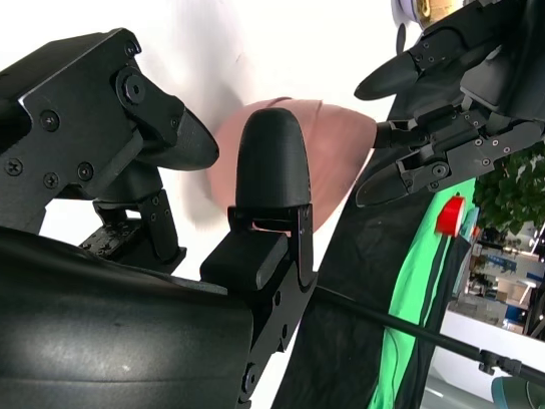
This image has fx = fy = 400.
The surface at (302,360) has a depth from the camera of 83 centimetres.
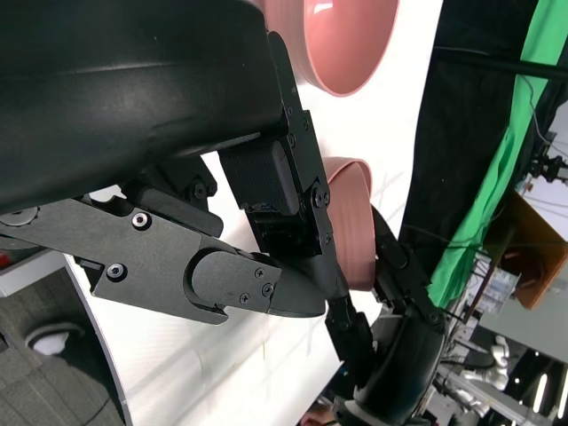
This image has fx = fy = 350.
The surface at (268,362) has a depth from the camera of 46 centimetres.
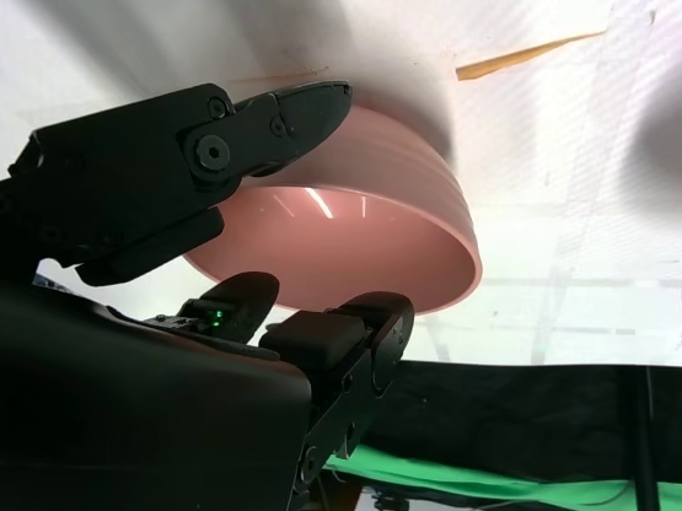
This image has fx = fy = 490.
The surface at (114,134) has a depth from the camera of 8 centimetres.
